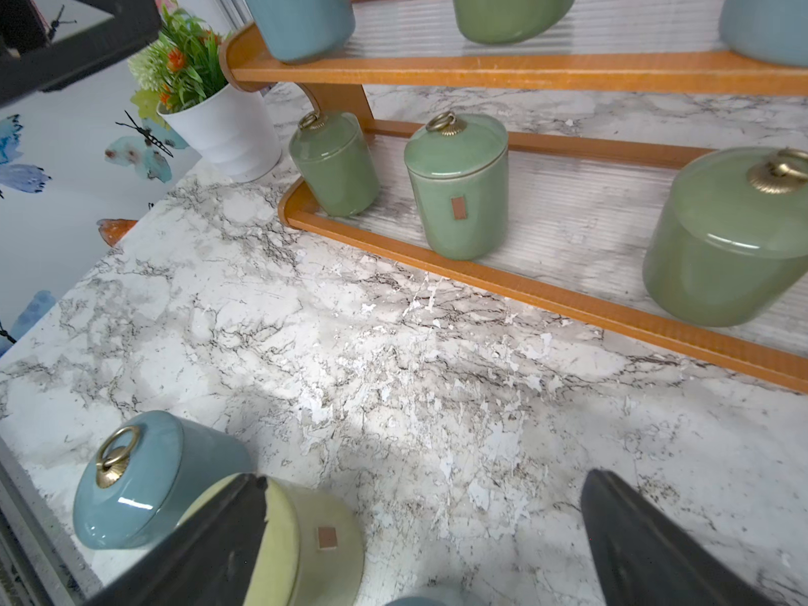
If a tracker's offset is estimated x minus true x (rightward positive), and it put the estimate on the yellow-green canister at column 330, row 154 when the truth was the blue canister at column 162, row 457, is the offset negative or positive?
positive
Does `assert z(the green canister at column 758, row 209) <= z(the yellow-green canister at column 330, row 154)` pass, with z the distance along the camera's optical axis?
yes
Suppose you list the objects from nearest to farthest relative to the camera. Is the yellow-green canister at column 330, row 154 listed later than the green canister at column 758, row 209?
yes
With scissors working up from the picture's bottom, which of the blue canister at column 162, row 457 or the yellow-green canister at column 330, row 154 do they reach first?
the blue canister
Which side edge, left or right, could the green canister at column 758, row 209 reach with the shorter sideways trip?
right
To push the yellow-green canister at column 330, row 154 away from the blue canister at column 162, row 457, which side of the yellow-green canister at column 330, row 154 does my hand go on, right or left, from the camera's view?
left
